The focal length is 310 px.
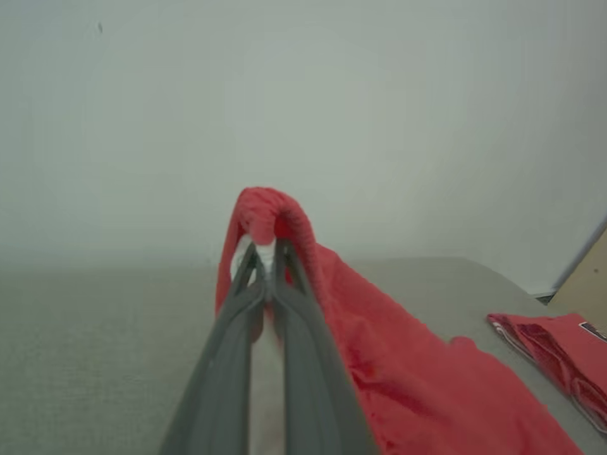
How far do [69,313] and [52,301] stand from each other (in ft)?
0.09

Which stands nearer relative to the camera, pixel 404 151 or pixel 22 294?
pixel 22 294

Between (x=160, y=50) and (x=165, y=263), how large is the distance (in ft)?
1.06

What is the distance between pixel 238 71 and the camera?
421 millimetres

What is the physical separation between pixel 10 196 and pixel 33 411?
0.33m

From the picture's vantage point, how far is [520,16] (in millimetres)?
567

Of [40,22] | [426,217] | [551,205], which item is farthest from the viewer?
[551,205]

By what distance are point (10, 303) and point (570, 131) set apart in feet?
3.69

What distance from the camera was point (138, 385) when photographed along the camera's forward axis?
0.22 m

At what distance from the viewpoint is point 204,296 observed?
0.34 meters

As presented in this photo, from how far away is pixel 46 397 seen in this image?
18.6cm

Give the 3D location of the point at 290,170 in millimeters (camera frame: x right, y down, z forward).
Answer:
(-22, -97, 531)

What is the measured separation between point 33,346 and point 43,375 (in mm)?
34

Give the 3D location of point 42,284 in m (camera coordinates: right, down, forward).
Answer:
(-0.274, 0.059, 0.284)

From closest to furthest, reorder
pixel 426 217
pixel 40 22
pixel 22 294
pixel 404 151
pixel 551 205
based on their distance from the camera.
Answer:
pixel 22 294 → pixel 40 22 → pixel 404 151 → pixel 426 217 → pixel 551 205

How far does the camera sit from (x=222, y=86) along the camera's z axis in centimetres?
42.2

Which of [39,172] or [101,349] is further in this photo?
[39,172]

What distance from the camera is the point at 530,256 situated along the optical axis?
1.05 meters

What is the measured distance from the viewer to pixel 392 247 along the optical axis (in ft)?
2.42

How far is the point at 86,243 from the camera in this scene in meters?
0.43

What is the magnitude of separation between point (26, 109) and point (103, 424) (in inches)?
14.85

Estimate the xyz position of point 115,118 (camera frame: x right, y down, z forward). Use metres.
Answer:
(-0.248, -0.146, 0.380)
